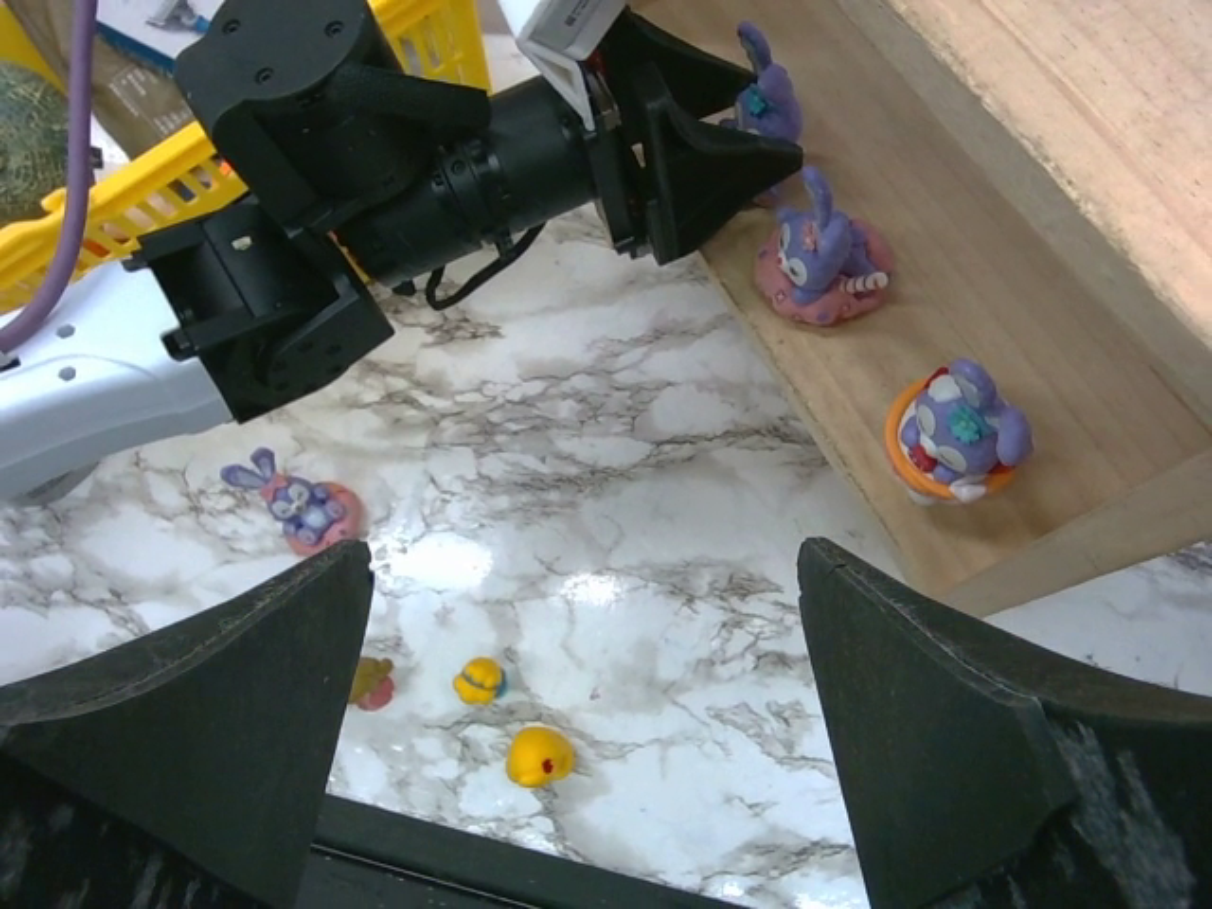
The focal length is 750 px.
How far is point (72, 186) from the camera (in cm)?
27.8
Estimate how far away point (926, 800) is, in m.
0.09
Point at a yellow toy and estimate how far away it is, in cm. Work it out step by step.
Location: (540, 758)
Edge pixels: (540, 728), (540, 784)
Apparent size = 784 − 728 = 56 px
Real size ≈ 3.5 cm
Depth = focal length × real size / apparent size = 750 × 3.5 / 56 = 46.9 cm
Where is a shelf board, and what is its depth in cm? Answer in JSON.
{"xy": [981, 288], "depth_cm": 36.2}
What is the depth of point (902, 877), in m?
0.10
